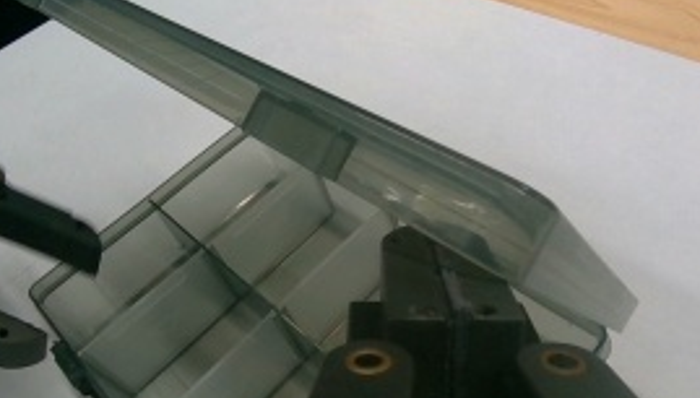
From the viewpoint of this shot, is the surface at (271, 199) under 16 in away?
yes

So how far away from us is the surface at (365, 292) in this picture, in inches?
I'd estimate 9.7 in.

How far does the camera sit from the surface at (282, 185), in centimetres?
Close to 25.2 cm.

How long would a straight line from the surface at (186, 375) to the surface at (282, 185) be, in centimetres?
~9.3 cm

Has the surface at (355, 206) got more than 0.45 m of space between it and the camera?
no

